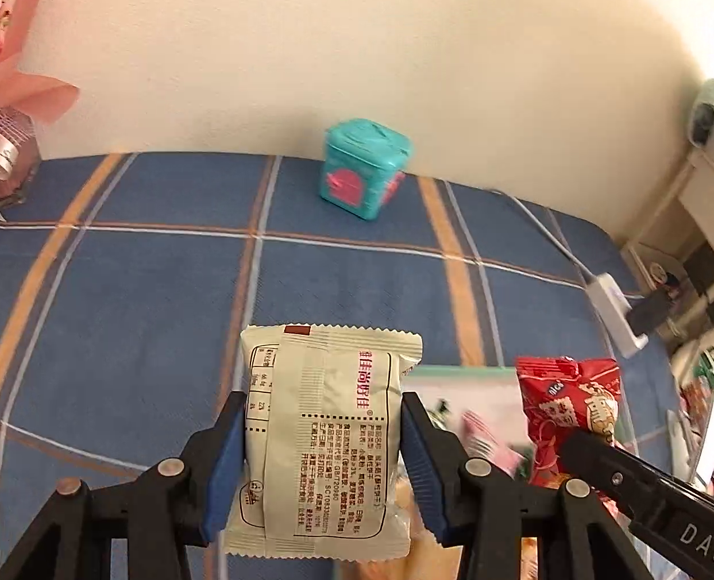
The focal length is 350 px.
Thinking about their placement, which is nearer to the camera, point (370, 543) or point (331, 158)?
point (370, 543)

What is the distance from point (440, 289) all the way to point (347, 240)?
0.105 metres

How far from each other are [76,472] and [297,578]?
0.575 ft

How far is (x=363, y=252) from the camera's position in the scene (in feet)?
1.158

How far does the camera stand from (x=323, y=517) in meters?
0.090

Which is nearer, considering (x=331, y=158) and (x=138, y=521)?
(x=138, y=521)

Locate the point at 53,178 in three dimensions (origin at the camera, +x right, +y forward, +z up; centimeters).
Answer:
(-40.6, 33.1, 16.3)

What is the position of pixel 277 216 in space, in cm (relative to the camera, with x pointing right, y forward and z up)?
(-8.3, 35.9, 7.8)

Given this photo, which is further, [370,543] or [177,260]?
[177,260]

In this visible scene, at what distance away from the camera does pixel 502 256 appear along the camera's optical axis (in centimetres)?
40.5

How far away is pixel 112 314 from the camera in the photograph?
0.249m

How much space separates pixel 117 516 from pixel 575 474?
0.166 m

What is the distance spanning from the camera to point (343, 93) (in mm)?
381

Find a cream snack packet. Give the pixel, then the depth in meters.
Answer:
[325,445], 0.098 meters

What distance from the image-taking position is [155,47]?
0.292 m

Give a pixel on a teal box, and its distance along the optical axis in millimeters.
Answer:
(365,169), 338 millimeters

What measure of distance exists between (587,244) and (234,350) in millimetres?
565

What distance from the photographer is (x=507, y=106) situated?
1.309 ft

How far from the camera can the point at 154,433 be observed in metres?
0.207
